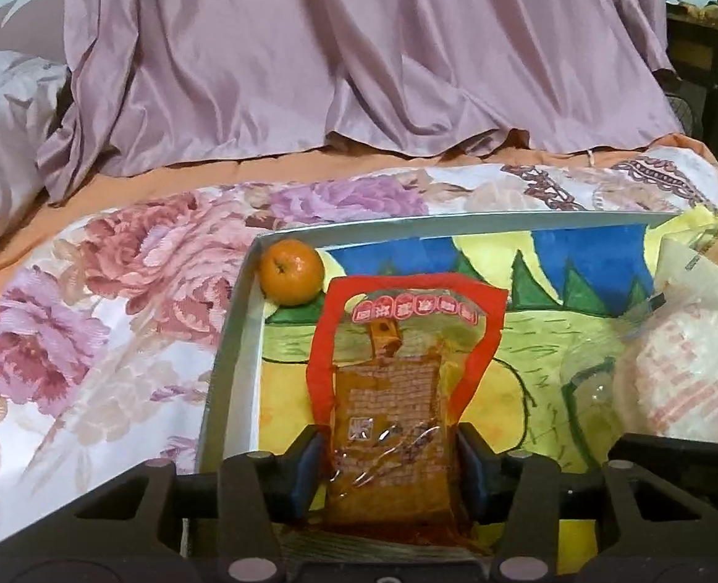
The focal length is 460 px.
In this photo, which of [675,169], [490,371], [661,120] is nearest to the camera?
[490,371]

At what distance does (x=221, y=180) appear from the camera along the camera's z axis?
57.6 cm

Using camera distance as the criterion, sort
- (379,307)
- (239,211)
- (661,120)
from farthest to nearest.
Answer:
1. (661,120)
2. (239,211)
3. (379,307)

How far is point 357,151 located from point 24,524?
0.59 m

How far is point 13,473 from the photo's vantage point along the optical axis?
198 mm

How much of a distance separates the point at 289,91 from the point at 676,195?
574mm

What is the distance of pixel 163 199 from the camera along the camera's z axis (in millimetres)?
382

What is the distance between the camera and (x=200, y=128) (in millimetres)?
684

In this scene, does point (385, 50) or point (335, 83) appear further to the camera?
point (335, 83)

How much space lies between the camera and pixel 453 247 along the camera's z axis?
0.29m

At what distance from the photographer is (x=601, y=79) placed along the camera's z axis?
729 millimetres

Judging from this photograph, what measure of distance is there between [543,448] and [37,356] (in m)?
0.29

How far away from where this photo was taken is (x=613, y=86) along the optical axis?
0.72 meters

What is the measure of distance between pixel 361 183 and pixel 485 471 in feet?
1.07

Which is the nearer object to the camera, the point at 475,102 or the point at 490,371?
the point at 490,371

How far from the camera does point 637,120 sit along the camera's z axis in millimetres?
692

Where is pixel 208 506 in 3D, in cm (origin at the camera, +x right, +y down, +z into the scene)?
(-3.3, 4.6, 8.9)

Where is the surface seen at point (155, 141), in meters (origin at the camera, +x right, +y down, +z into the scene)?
(-0.329, -0.245, 0.668)

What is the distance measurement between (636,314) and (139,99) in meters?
0.77

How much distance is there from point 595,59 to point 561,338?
0.78 metres

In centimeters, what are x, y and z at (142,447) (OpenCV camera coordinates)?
(-8.9, 6.1, 16.6)

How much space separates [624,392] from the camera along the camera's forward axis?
0.405ft

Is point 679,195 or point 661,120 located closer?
point 679,195
